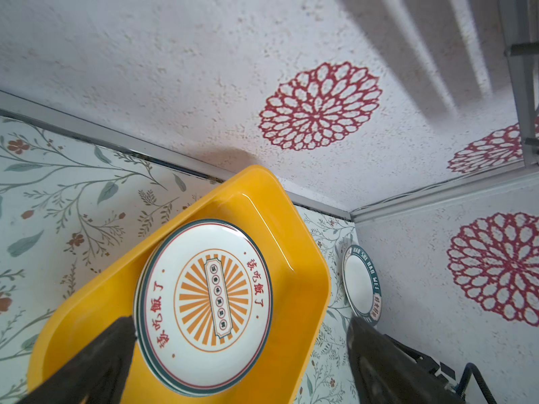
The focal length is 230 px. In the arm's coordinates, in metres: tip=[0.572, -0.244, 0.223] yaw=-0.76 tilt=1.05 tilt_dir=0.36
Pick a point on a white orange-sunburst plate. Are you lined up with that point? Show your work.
White orange-sunburst plate: pixel (212, 297)
Where the gripper would land if lowered straight down: (118, 319)
Error right in the picture ≈ 0.095 m
Error up in the picture ≈ 0.021 m
Picture right, in the arm's axes = (cos(yaw), sin(yaw)) = (cos(-0.76), sin(-0.76)) = (0.725, -0.689)
Picture up, in the arm's axes = (-sin(yaw), cos(yaw)) = (0.689, 0.725)
Move = error right · picture right + error up · picture up = 0.095 · (0.725, -0.689) + 0.021 · (0.689, 0.725) = (0.083, -0.050) m
New position = tip + move = (0.572, -0.244) + (0.083, -0.050) = (0.655, -0.294) m
Distance to move = √(0.083² + (-0.050)²) = 0.097 m
Lined up (within 0.02 m)? 0.097 ≥ 0.02, so no
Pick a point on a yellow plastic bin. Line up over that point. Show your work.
Yellow plastic bin: pixel (299, 290)
Where the gripper would land if lowered straight down: (118, 319)
Error right in the picture ≈ 0.285 m
Error up in the picture ≈ 0.035 m
Picture right, in the arm's axes = (cos(yaw), sin(yaw)) = (cos(-0.76), sin(-0.76)) = (0.725, -0.689)
Picture up, in the arm's axes = (-sin(yaw), cos(yaw)) = (0.689, 0.725)
Move = error right · picture right + error up · picture up = 0.285 · (0.725, -0.689) + 0.035 · (0.689, 0.725) = (0.231, -0.171) m
New position = tip + move = (0.572, -0.244) + (0.231, -0.171) = (0.803, -0.415) m
Distance to move = √(0.231² + (-0.171)²) = 0.287 m
Lined up before the move (within 0.02 m)? 0.287 ≥ 0.02, so no
